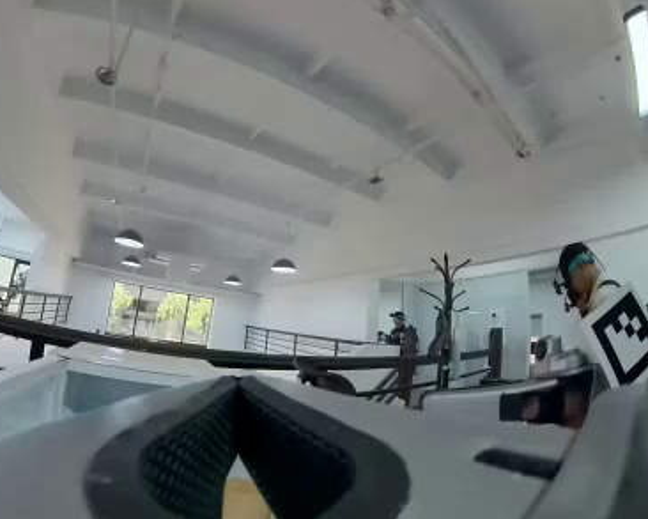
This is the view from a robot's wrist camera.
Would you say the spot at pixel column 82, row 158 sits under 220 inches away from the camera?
yes
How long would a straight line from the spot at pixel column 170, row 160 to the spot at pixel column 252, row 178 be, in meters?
1.501 meters
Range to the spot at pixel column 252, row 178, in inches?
179.8 inches
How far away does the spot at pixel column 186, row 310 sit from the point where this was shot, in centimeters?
518.8 centimeters
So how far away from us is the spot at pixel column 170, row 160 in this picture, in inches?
152.7 inches
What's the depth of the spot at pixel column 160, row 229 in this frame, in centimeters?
525.7 centimeters
